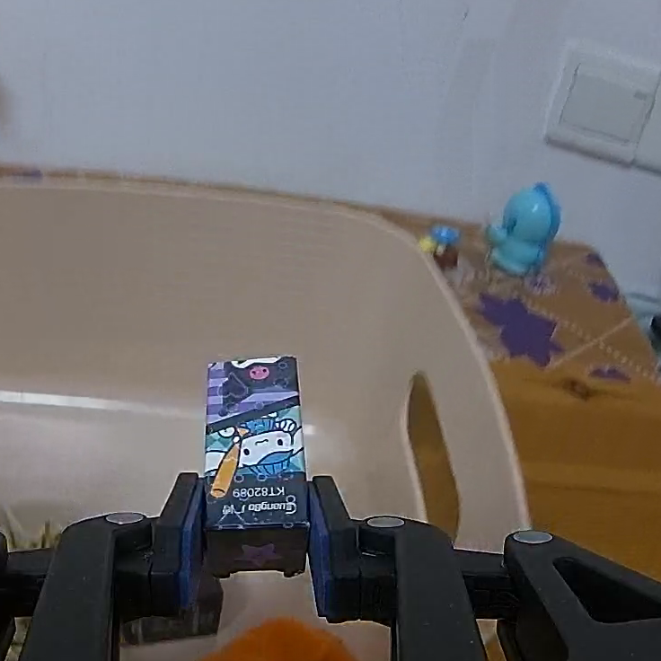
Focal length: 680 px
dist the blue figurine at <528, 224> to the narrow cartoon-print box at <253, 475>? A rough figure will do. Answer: I'd say 41 centimeters.
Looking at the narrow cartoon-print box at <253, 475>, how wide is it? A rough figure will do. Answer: About 2 centimeters across.
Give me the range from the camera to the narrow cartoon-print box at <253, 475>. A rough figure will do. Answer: The camera is 13 centimeters from the narrow cartoon-print box at <253, 475>.
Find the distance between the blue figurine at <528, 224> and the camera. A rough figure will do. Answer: The camera is 47 centimeters from the blue figurine at <528, 224>.
